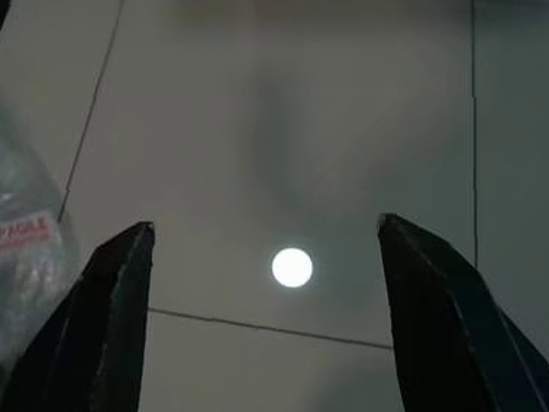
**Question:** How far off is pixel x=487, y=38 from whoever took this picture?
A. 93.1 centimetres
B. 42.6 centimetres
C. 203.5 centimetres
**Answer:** A

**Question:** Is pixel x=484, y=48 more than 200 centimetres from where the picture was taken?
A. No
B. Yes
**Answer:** A

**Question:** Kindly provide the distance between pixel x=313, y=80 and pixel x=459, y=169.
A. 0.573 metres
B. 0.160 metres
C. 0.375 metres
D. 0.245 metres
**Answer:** D

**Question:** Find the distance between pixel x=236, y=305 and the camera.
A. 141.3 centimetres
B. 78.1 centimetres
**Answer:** B

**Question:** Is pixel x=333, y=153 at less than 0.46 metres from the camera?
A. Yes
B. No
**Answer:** B

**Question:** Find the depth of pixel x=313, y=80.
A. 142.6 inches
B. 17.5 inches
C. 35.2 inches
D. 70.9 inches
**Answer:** C

